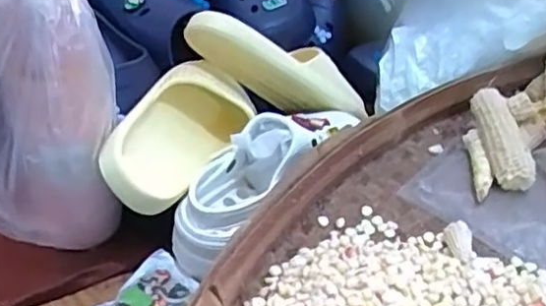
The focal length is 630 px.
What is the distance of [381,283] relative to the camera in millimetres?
506

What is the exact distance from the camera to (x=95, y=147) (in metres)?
0.523

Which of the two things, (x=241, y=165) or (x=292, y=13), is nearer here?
(x=241, y=165)

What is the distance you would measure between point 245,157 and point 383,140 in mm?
141

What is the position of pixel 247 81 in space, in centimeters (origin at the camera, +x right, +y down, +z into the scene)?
(-2.8, -8.0, 70.3)

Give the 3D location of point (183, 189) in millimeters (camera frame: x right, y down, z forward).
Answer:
(-81, 33, 576)

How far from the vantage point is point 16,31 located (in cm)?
47.9

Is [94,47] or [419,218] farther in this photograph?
[419,218]

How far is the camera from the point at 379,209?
0.611 metres

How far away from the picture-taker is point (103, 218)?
22.81 inches

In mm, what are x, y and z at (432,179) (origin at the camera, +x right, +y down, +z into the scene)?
(162, 27, 639)

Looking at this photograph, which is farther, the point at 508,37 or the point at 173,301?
the point at 508,37

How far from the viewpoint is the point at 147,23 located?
0.726 meters

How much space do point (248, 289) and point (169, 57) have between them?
29.8 centimetres

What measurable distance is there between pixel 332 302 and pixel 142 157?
8.23 inches

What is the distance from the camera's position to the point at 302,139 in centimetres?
59.3

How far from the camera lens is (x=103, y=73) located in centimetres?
50.5

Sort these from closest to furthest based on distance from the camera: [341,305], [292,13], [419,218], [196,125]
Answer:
[341,305], [419,218], [196,125], [292,13]

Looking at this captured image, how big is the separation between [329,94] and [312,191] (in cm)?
19.1

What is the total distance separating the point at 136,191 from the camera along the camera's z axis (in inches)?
21.06

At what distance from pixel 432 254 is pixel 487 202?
0.104m

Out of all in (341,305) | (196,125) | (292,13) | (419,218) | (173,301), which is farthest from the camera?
(292,13)

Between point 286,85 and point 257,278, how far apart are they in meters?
0.259
